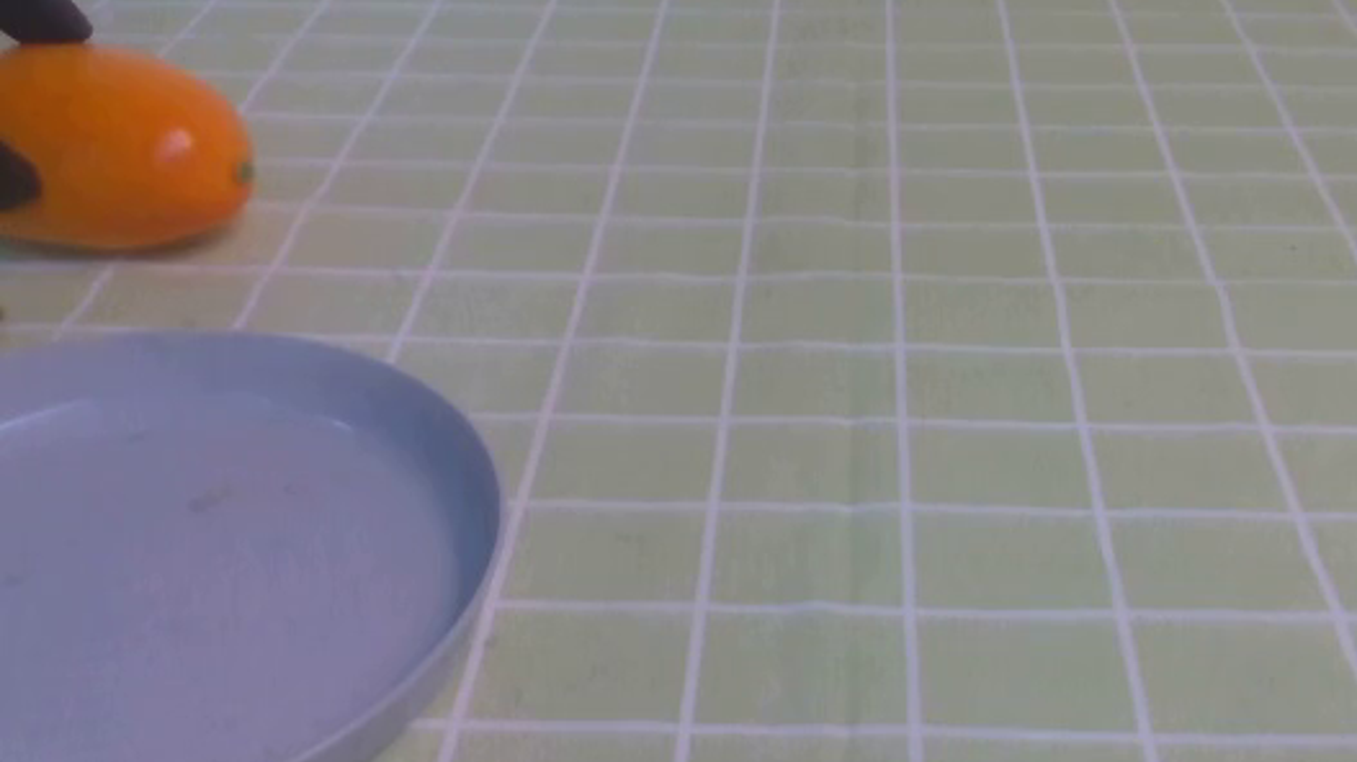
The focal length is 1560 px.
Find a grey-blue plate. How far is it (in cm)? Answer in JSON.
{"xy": [248, 521], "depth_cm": 41.9}
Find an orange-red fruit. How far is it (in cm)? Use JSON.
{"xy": [122, 150], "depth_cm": 48.9}
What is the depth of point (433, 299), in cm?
52.3
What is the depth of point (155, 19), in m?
0.75
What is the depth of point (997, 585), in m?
0.40
